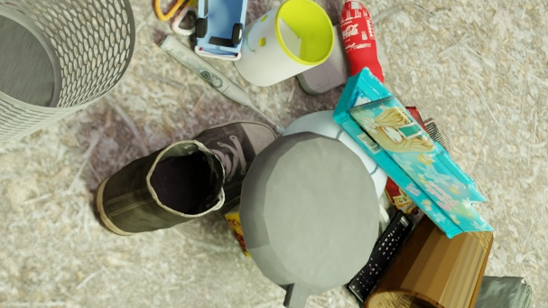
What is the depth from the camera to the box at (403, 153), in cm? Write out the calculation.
Opposite edges: (347, 80), (492, 230)
Physical size across the line of sight ≈ 25.0 cm
Size in pixels = √((492 − 347)² + (230 − 80)²) = 209 px
Focal length ≈ 830 px
Distance = focal length × physical size / size in pixels = 830 × 25.0 / 209 = 99.3 cm
